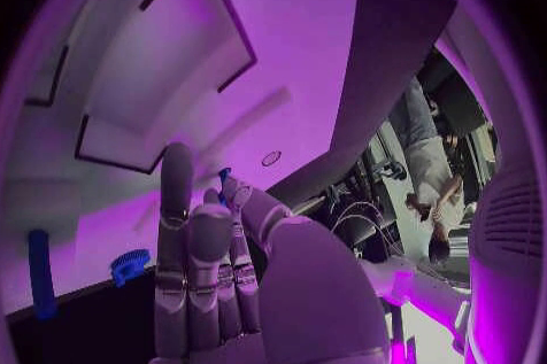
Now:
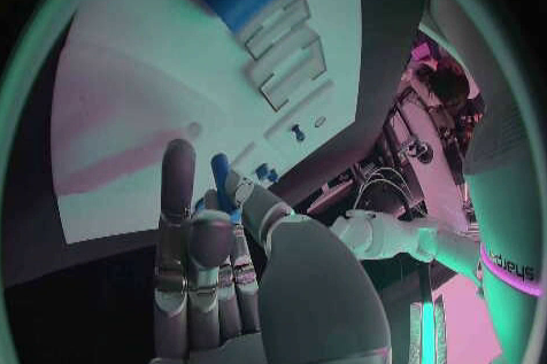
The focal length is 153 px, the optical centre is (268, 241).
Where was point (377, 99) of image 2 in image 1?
[363, 124]
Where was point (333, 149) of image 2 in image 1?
[299, 181]
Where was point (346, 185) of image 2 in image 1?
[317, 201]
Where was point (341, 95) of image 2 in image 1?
[310, 117]
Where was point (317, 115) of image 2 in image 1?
[267, 148]
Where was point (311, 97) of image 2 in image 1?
[248, 121]
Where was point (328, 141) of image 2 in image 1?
[290, 175]
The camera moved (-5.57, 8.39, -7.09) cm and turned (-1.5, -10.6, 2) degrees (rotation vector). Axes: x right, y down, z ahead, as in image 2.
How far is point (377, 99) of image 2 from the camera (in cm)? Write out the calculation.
In image 1: (363, 124)
Lens distortion: too large to triangulate
Depth by eye ≈ 22.1 cm
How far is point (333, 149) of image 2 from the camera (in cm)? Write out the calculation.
In image 1: (299, 181)
Lens distortion: too large to triangulate
Depth by eye ≈ 36.1 cm
